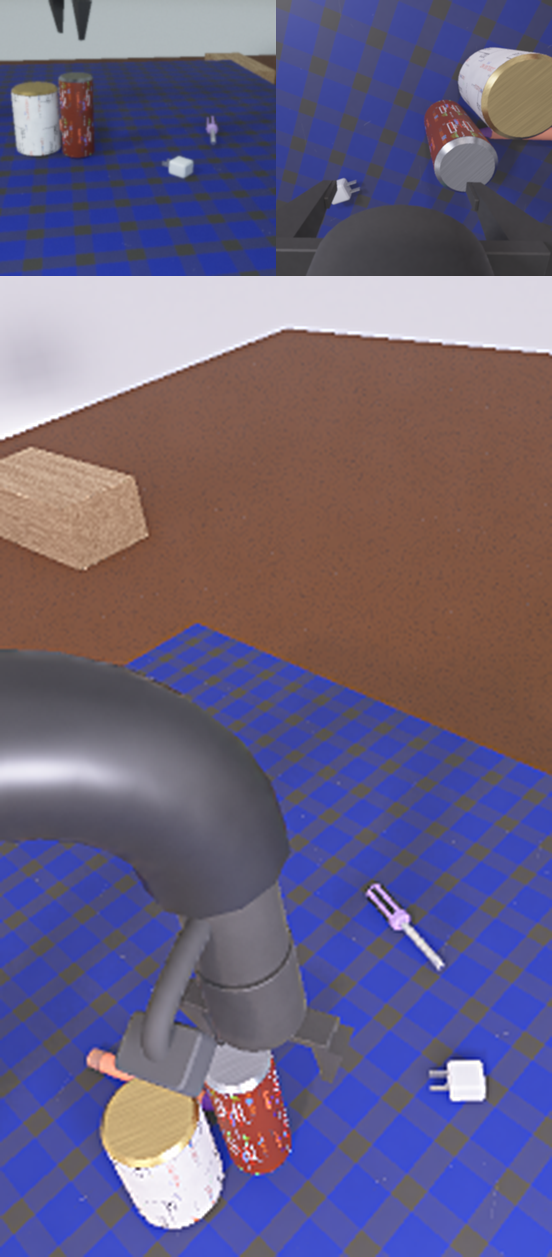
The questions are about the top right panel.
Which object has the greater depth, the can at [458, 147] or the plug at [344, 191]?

Comparing the plug at [344, 191] and the can at [458, 147], the more distant object is the plug.

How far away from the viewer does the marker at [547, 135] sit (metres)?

The range from the camera to the marker at [547, 135] is 0.332 m.

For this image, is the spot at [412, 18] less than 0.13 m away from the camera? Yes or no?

No.

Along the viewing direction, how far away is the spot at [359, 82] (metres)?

The depth of the spot at [359, 82] is 0.315 m.

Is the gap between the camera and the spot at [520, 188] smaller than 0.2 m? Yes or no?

No.

